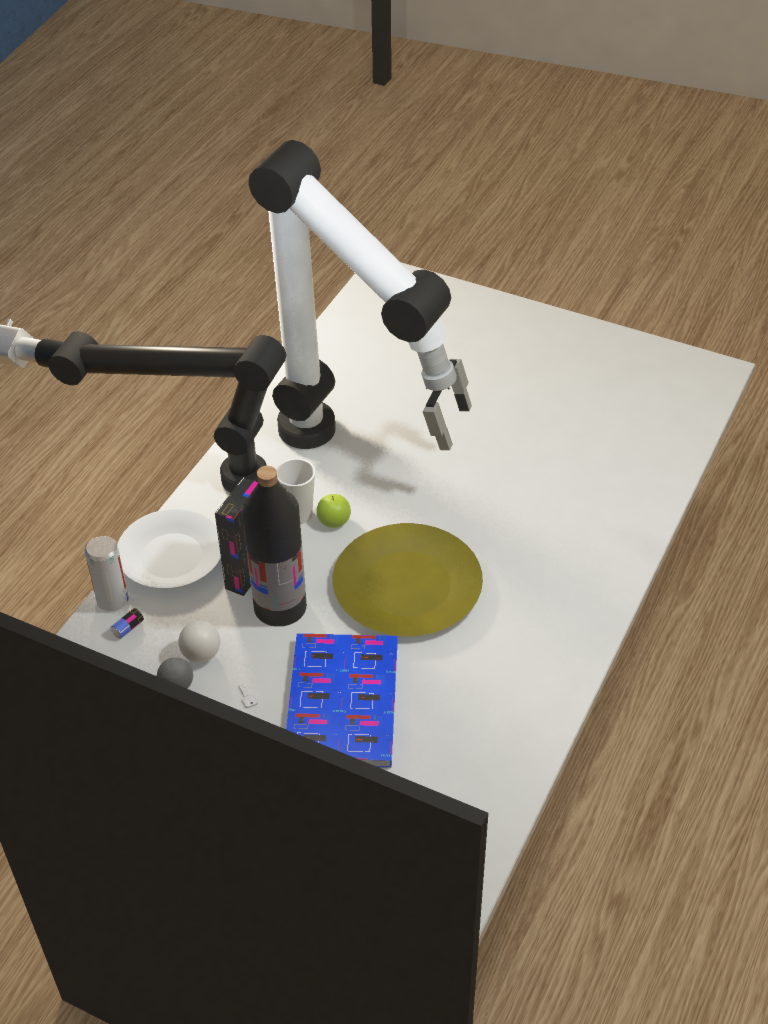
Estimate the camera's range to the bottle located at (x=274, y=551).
7.3 ft
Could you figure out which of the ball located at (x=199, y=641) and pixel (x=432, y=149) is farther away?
pixel (x=432, y=149)
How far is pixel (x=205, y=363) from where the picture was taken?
7.7 ft
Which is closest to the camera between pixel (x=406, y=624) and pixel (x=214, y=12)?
pixel (x=406, y=624)
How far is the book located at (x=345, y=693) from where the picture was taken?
7.3 ft
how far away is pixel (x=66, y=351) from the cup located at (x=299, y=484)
1.5 ft
